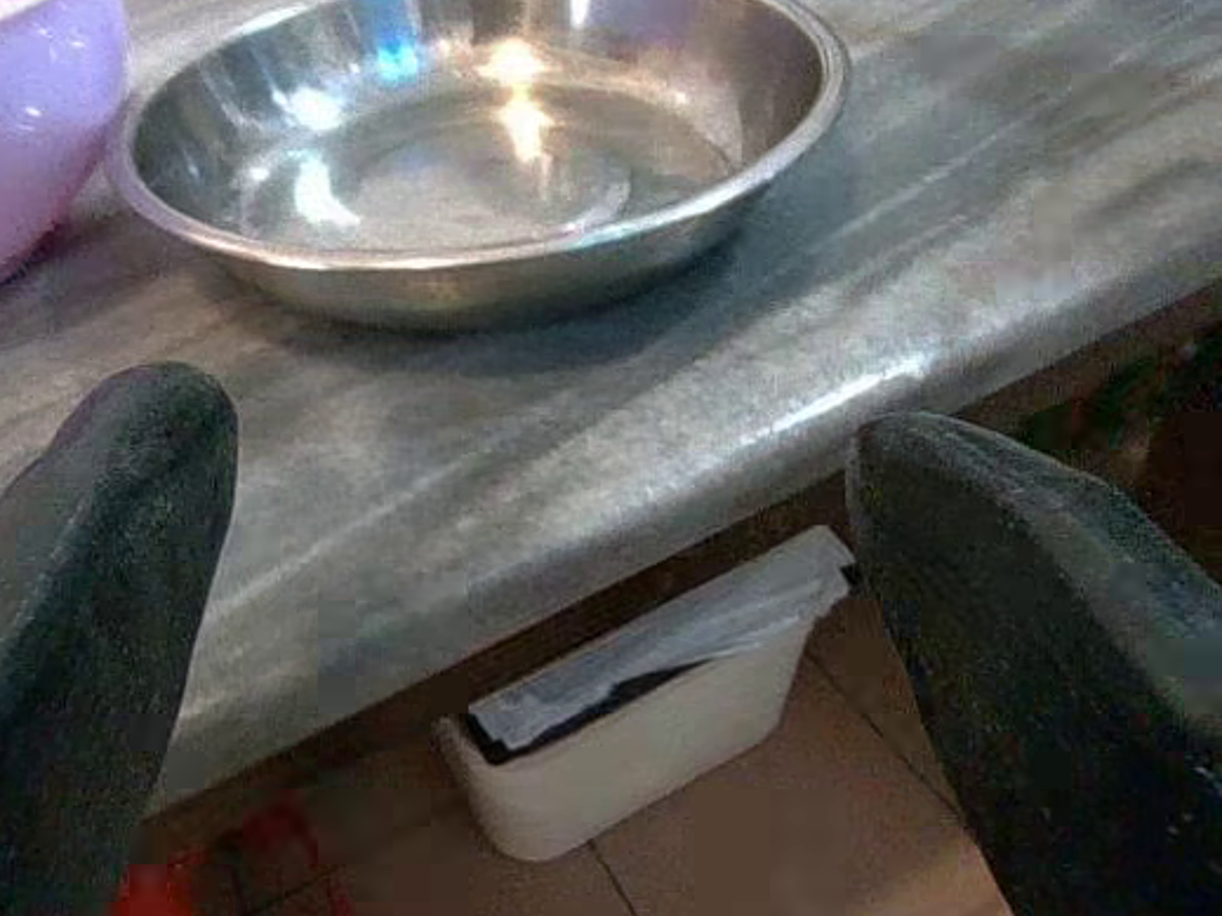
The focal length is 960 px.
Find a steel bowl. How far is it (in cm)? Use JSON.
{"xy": [481, 130], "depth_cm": 23.9}
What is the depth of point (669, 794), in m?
0.846
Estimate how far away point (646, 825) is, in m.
0.827
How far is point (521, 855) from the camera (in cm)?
81.4
